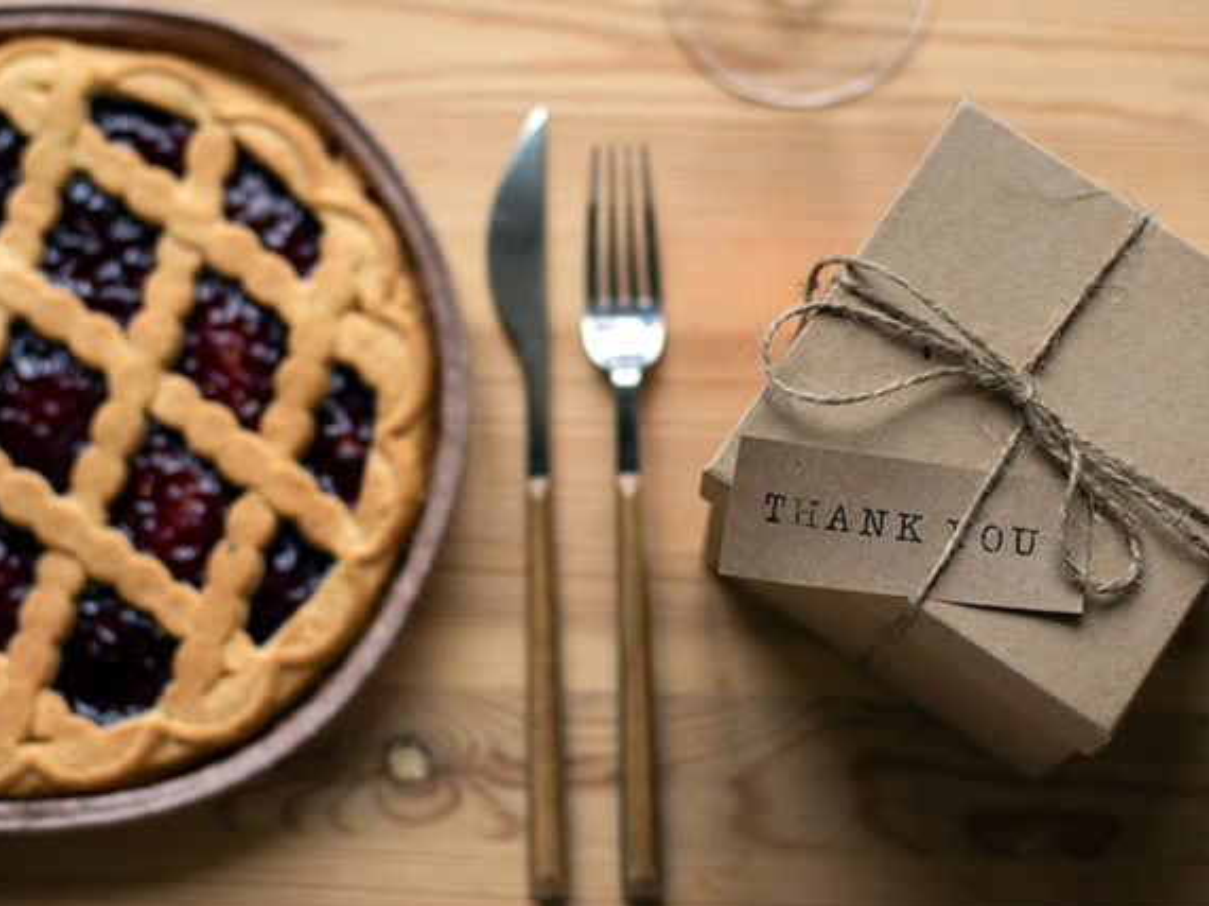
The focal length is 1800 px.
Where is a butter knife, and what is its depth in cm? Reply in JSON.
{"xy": [541, 578], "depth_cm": 51.1}
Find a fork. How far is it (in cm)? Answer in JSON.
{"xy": [624, 363], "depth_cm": 52.3}
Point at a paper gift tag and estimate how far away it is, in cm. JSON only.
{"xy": [891, 527], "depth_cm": 40.5}
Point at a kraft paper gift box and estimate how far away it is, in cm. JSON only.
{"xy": [942, 440], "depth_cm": 41.0}
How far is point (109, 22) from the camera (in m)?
0.508
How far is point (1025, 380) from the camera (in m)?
0.405
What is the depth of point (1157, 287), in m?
0.410
